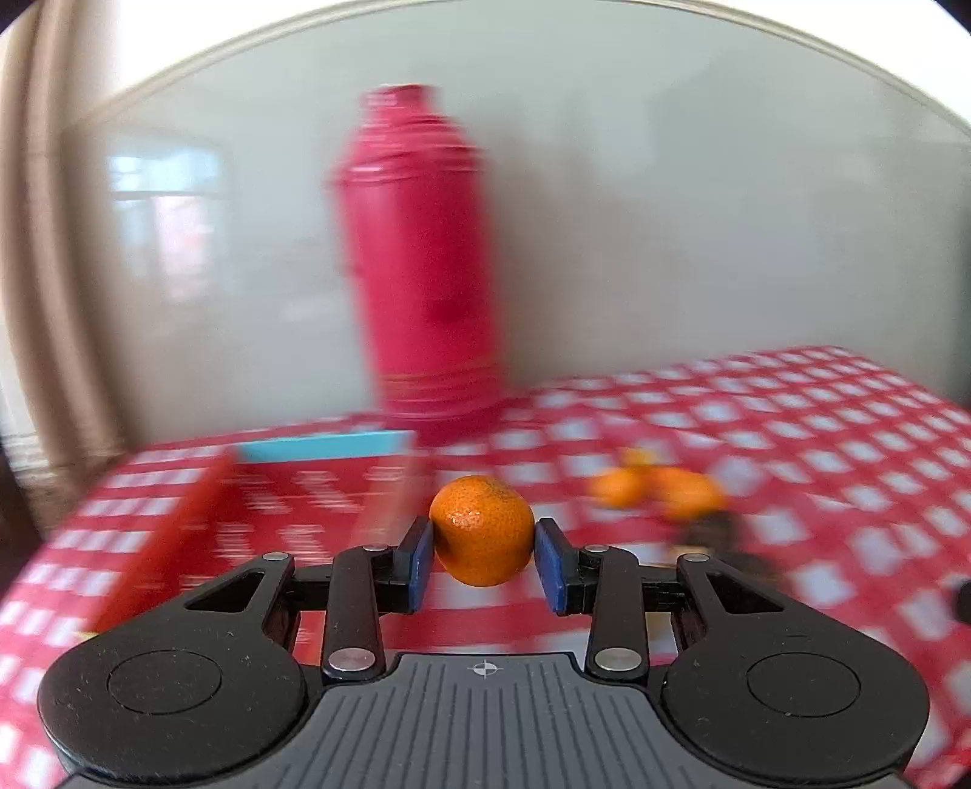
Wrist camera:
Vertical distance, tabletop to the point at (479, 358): 0.077 meters
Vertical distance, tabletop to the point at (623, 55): 0.440 meters
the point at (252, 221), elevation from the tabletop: 0.268 meters
